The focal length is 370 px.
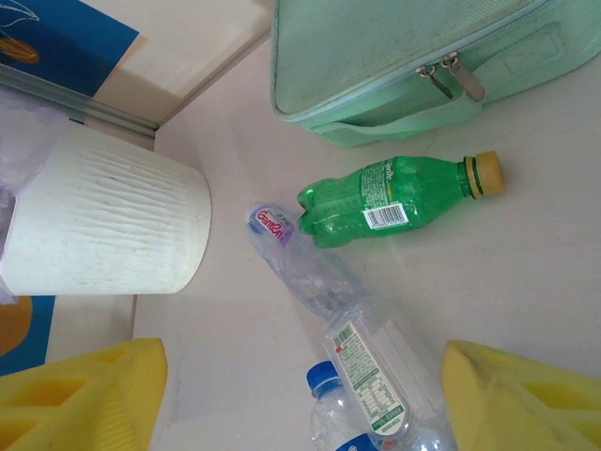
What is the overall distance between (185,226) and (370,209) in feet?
1.098

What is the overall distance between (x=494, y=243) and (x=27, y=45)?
766 mm

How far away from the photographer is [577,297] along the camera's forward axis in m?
0.226

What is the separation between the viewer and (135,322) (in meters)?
0.712

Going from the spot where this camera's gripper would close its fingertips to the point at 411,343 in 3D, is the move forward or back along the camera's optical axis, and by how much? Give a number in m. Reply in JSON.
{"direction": "forward", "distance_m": 0.182}

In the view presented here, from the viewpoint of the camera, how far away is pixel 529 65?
0.785 ft

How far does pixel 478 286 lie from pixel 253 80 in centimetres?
43.8

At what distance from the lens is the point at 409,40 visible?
0.245 m

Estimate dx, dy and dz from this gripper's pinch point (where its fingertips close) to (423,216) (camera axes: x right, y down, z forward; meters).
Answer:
(0.091, -0.040, 0.177)

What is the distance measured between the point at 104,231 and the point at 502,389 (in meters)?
0.476

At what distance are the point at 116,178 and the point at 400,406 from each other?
1.364 feet

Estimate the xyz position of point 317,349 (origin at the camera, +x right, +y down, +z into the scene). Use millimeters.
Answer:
(19, 124, 369)

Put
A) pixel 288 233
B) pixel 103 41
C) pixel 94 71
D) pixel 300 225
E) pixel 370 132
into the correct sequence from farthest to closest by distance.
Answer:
1. pixel 94 71
2. pixel 103 41
3. pixel 288 233
4. pixel 300 225
5. pixel 370 132

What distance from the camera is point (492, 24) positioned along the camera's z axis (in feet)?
0.673

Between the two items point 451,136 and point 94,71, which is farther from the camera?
point 94,71

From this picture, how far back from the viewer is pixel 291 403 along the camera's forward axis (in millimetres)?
381

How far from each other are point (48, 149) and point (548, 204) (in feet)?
1.594

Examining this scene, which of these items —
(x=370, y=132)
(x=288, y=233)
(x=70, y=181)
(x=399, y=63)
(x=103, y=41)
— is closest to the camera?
(x=399, y=63)

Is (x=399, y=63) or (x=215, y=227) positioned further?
(x=215, y=227)

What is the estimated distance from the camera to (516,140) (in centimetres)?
26.8

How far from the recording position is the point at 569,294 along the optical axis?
229mm

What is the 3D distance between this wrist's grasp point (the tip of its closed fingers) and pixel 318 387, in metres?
0.246

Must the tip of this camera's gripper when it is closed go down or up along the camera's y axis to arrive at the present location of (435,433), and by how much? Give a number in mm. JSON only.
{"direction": "down", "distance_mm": 95}

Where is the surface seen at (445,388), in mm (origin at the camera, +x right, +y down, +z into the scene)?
(37, 41, 93)

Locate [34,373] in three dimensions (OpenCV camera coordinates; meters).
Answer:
(-0.052, 0.029, 0.072)

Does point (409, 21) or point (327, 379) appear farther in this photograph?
point (327, 379)

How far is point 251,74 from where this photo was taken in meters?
0.563
